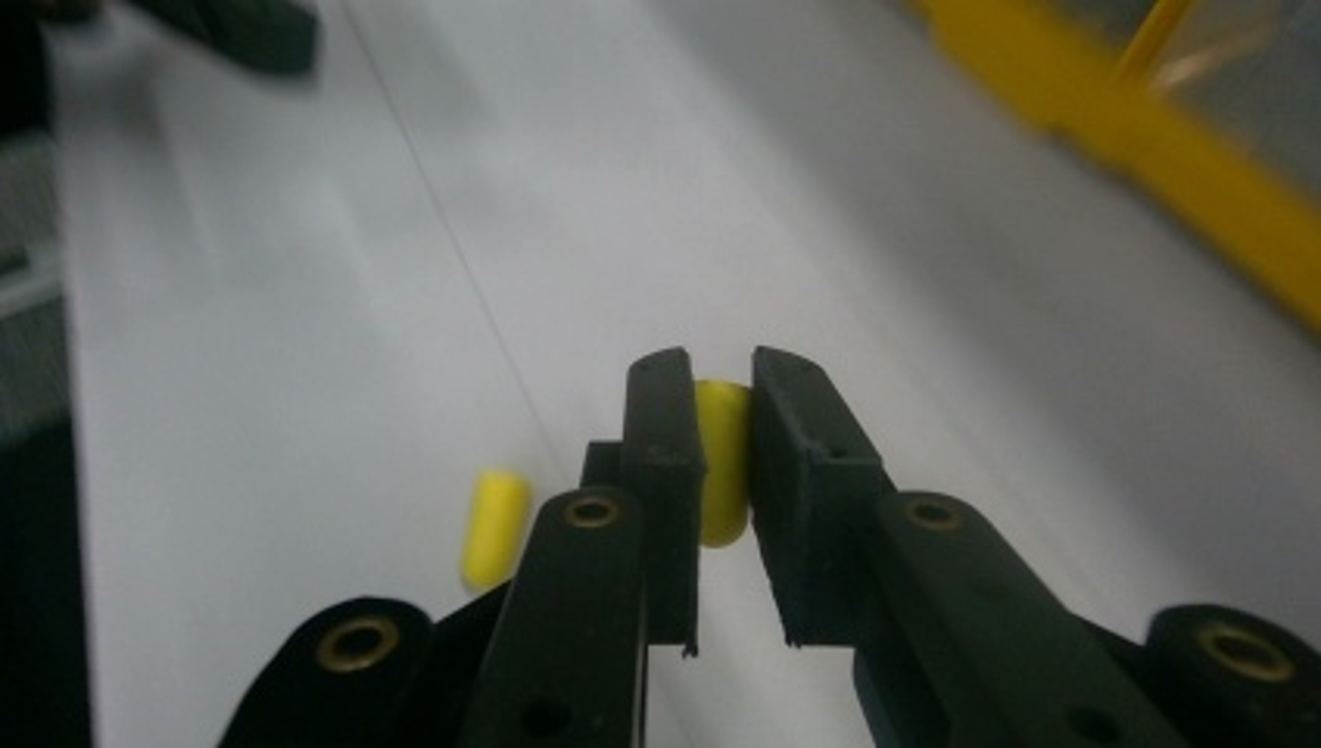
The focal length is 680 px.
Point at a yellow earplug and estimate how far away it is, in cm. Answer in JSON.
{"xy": [721, 397], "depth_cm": 9.4}
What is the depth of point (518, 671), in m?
0.050
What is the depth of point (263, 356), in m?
0.185
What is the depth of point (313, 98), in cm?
23.6
